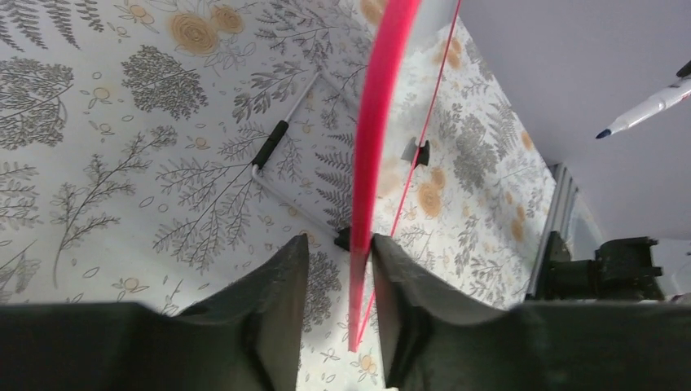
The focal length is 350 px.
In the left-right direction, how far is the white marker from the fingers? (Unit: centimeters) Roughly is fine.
right 15 centimetres
